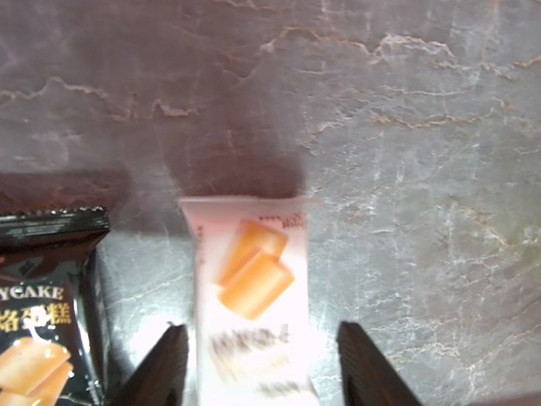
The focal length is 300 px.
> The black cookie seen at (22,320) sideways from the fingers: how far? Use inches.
3.2in to the left.
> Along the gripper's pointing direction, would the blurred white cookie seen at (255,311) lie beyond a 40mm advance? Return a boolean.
False
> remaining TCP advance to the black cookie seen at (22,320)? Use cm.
0.5cm.
